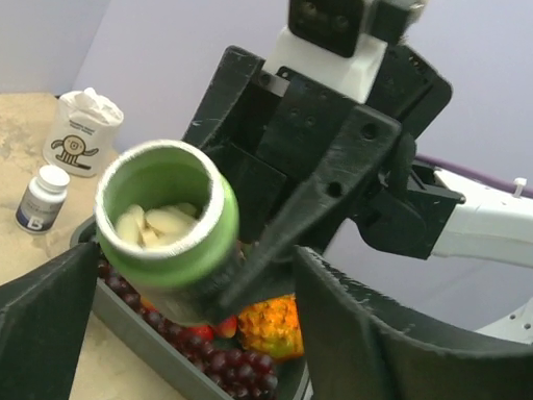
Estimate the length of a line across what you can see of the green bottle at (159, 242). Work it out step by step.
Actual size ≈ 4.7 cm
Opposite edges: (124, 278), (224, 178)
Apparent size = sqrt((224 - 124)^2 + (278 - 178)^2) = 141 px
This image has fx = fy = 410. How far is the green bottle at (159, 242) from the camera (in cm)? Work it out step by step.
Depth = focal length * actual size / apparent size = 410 * 4.7 / 141 = 13.7 cm
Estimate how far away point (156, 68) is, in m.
0.81
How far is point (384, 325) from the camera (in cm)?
8.0
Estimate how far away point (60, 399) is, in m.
0.11
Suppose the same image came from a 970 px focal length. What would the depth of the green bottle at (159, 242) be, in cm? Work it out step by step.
Depth = focal length * actual size / apparent size = 970 * 4.7 / 141 = 32.3 cm
